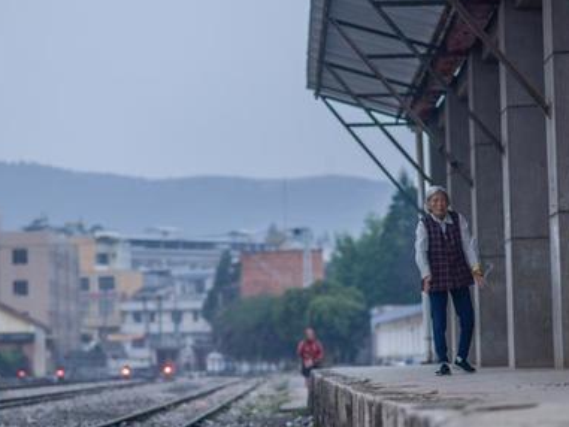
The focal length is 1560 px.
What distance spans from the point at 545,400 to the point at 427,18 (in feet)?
55.9

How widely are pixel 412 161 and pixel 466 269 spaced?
14.5 metres

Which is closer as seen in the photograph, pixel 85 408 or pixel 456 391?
pixel 456 391

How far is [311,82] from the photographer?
29941 millimetres

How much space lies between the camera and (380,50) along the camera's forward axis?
1052 inches

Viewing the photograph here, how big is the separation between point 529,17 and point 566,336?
5749 mm

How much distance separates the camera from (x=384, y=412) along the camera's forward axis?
849 centimetres

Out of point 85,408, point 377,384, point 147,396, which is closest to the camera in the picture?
point 377,384

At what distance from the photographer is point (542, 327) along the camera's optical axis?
20.3m

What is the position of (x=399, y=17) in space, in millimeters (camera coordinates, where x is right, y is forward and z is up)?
(1761, 24061, 3011)

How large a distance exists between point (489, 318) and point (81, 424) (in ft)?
27.8

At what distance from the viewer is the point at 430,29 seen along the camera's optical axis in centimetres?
2400

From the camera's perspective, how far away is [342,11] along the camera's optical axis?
2381 cm

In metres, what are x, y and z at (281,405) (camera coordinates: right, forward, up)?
(-0.07, 36.90, -4.53)

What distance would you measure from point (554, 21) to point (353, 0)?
6.90 m

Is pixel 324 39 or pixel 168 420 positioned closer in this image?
pixel 324 39

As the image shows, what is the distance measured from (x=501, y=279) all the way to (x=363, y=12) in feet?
15.5

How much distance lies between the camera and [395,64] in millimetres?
28116

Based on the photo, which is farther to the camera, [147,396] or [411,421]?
[147,396]

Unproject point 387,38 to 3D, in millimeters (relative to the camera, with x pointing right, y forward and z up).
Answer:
(1679, 25590, 2862)

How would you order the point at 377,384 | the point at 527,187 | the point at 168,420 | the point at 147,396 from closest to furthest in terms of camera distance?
the point at 377,384 < the point at 527,187 < the point at 168,420 < the point at 147,396

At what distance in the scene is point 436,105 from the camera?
103 ft

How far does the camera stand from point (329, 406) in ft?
59.0
